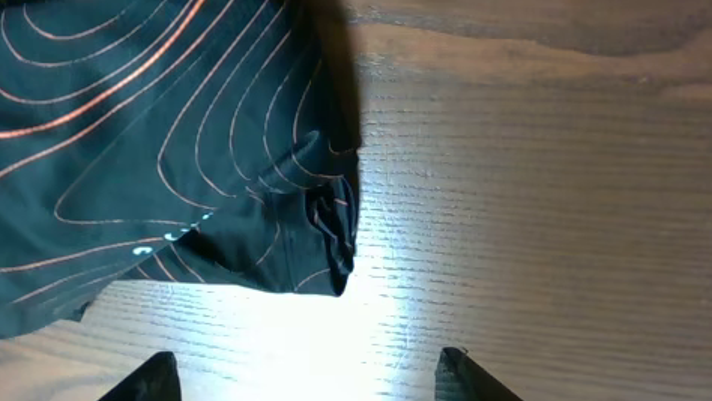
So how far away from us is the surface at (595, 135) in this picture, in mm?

200 mm

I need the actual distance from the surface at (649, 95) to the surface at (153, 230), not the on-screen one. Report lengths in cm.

19.3 cm

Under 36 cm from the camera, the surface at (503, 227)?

yep

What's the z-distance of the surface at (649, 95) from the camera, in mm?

193 mm

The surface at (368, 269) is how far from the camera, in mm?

232 mm

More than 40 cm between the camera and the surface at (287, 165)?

nope

